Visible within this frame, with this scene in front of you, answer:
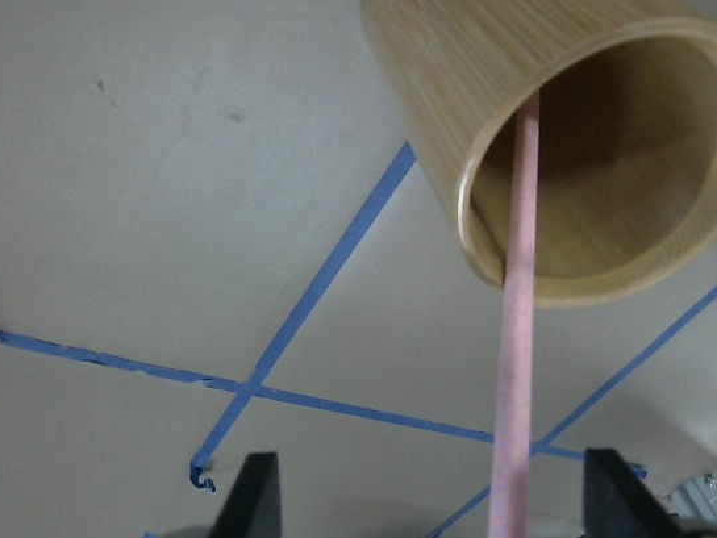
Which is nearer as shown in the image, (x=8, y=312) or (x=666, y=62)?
(x=666, y=62)

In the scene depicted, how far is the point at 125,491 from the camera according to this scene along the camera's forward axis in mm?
426

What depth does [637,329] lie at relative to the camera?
15.89 inches

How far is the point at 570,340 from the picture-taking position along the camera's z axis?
1.308 ft

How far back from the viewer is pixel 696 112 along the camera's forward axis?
0.159m

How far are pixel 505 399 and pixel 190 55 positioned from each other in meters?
0.181

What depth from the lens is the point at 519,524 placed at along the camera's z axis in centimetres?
11.4

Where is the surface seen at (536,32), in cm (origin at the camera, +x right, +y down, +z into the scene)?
(3.9, -5.2, 13.0)

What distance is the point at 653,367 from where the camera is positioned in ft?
1.437

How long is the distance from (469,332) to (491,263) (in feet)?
0.732

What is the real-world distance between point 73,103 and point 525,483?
0.218m

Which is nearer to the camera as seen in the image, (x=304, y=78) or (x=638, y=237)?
(x=638, y=237)

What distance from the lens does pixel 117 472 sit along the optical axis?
0.411 meters

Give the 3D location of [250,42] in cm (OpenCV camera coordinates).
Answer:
(-4.2, -8.8, 23.6)

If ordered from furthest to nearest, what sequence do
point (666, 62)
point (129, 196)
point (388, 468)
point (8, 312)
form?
point (388, 468) > point (8, 312) > point (129, 196) > point (666, 62)

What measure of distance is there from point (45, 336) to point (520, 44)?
0.285 meters

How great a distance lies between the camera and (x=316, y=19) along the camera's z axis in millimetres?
234

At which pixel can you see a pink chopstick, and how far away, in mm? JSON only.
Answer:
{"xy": [521, 332], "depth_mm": 139}
